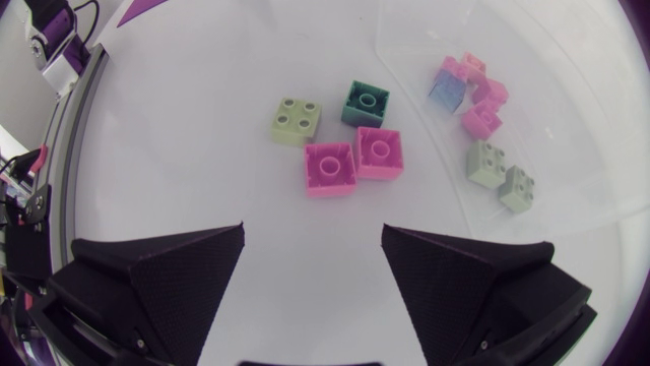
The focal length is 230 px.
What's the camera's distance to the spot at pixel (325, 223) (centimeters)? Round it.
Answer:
The depth is 15 cm.
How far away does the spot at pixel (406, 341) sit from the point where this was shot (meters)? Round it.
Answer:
It's 0.12 m away.
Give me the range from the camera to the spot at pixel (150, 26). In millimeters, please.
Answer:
Estimated at 275 mm.
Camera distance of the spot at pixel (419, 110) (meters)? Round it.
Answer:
I'd say 0.20 m.
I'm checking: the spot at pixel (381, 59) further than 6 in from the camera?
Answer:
yes
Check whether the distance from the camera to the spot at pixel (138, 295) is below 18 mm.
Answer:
no
